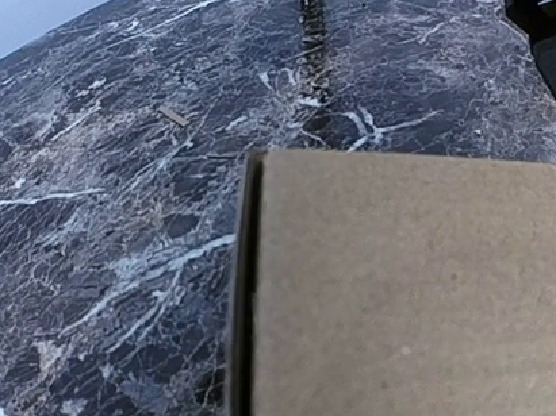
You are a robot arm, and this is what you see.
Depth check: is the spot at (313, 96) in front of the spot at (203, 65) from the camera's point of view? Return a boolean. True
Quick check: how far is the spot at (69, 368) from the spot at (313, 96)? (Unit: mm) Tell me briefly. Close to 203 mm.
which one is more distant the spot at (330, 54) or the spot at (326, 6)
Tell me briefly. My answer is the spot at (326, 6).
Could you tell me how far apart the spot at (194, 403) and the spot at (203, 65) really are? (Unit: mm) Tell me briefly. Best guess: 241 mm.
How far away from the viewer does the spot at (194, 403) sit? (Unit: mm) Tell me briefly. Roughly 154 mm from the viewpoint.
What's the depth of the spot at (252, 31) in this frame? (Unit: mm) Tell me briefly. The camera is 353 mm from the spot at (252, 31).
